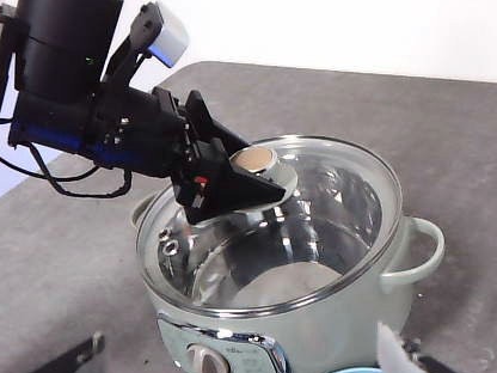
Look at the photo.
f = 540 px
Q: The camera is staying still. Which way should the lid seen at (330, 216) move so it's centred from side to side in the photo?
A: Left.
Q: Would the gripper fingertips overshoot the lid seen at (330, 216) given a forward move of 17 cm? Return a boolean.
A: False
